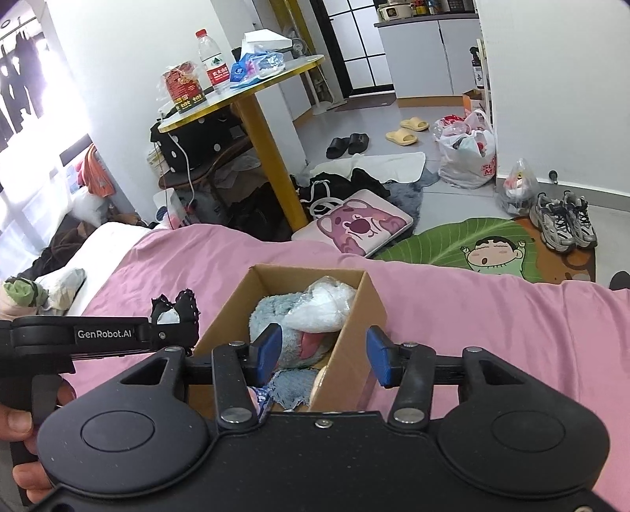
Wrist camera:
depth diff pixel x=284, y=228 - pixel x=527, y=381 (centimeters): 111.7
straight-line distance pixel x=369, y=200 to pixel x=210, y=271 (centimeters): 78.1
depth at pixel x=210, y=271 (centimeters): 51.0
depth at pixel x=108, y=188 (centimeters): 162.5
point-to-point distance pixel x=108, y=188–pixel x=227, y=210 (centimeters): 116.8
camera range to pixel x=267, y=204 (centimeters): 125.4
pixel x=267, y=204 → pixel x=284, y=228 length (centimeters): 15.9
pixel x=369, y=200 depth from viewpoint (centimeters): 113.8
